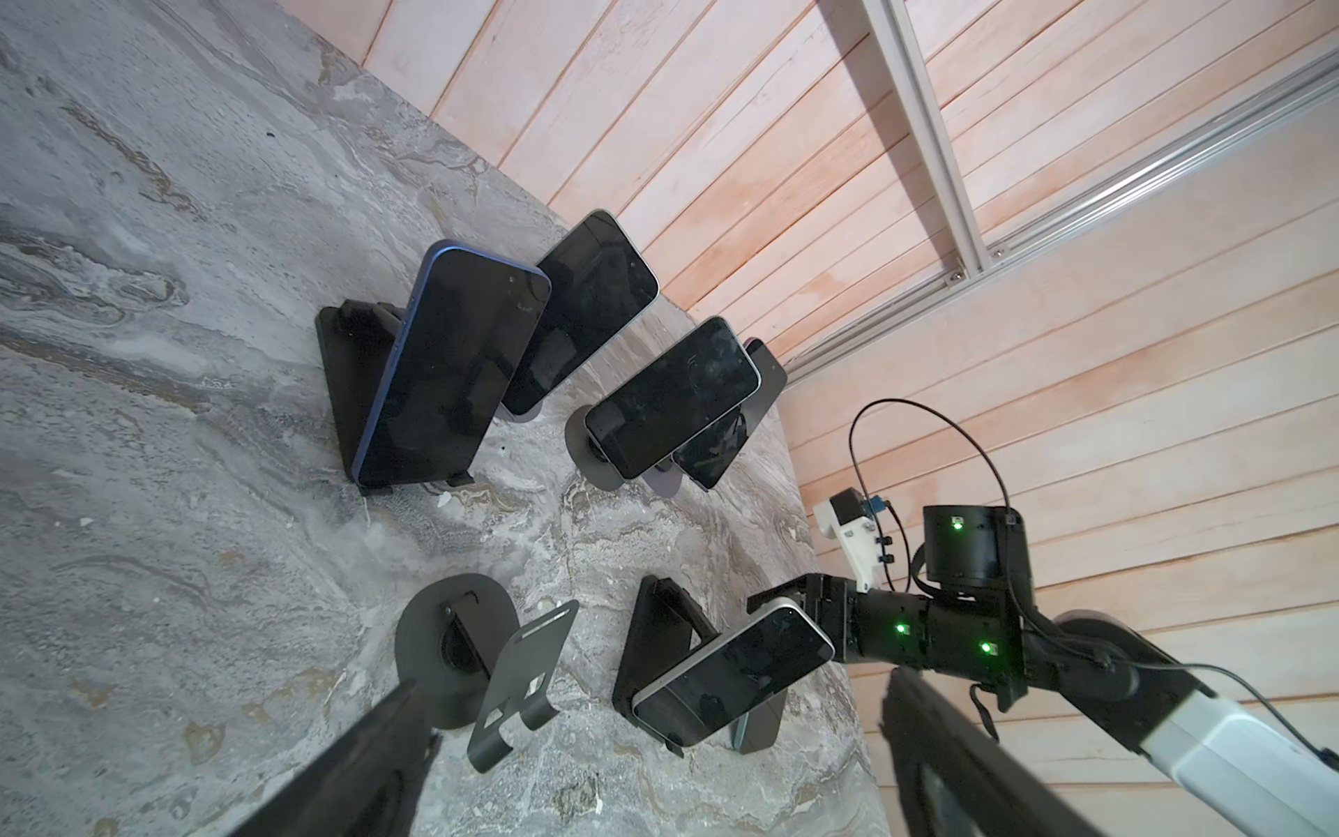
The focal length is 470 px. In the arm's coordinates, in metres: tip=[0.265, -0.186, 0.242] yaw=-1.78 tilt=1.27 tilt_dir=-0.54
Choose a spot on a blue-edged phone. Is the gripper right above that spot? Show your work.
Blue-edged phone: pixel (476, 303)
Going straight down, the gripper lands at: (292, 777)
Gap right in the image ≈ -0.028 m, ignoring height (the point only appears right of the landing spot because of the viewpoint)
Gap up in the image ≈ 0.181 m
Image right, in the arm's axes = (cos(yaw), sin(yaw)) = (cos(-1.78), sin(-1.78)) = (-0.208, -0.978)
Image up, in the arm's axes = (-sin(yaw), cos(yaw)) = (0.978, -0.208)
Move = gap right · image right + gap up · image up = -0.028 · (-0.208, -0.978) + 0.181 · (0.978, -0.208) = (0.183, -0.010) m
New position = tip + move = (0.265, -0.186) + (0.183, -0.010) = (0.448, -0.196) m
Length of the move = √(0.183² + (-0.010)²) = 0.183 m
Lined up (within 0.02 m)? 0.183 ≥ 0.02, so no
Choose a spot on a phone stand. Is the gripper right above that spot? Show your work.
Phone stand: pixel (457, 660)
Going straight down, the gripper lands at: (292, 777)
Gap right in the image ≈ 0.064 m
Gap up in the image ≈ 0.059 m
Image right, in the arm's axes = (cos(yaw), sin(yaw)) = (cos(-1.78), sin(-1.78)) = (-0.208, -0.978)
Image up, in the arm's axes = (-sin(yaw), cos(yaw)) = (0.978, -0.208)
Move = gap right · image right + gap up · image up = 0.064 · (-0.208, -0.978) + 0.059 · (0.978, -0.208) = (0.044, -0.075) m
New position = tip + move = (0.265, -0.186) + (0.044, -0.075) = (0.309, -0.261) m
Length of the move = √(0.044² + (-0.075)²) = 0.087 m
Lined up (within 0.02 m)? 0.087 ≥ 0.02, so no
